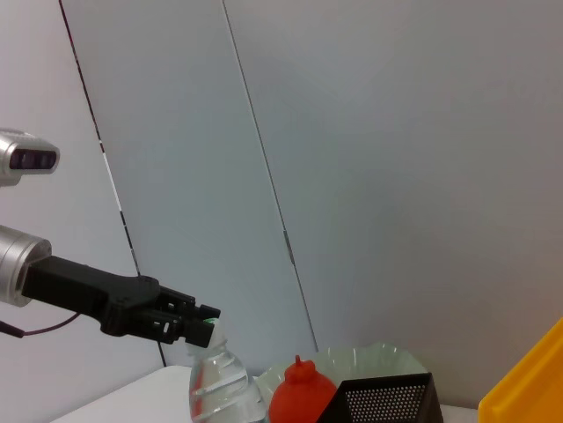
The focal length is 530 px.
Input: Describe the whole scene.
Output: A silver and black robot arm reaches in from the left and grips a clear bottle near its top. Beside the bottle are a rounded red object, a greenish translucent item with a wavy edge and a black object with a mesh-like face, while part of something yellow-orange shows at the right. Behind them is a plain pale grey wall with thin seams.
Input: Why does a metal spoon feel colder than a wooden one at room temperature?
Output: Metal conducts heat away from your hand faster than wood does.
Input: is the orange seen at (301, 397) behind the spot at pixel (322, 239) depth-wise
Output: No.
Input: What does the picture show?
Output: A robot arm's black gripper is holding a clear plastic bottle by its top, with several other objects nearby in front of a pale wall.
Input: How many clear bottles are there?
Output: One
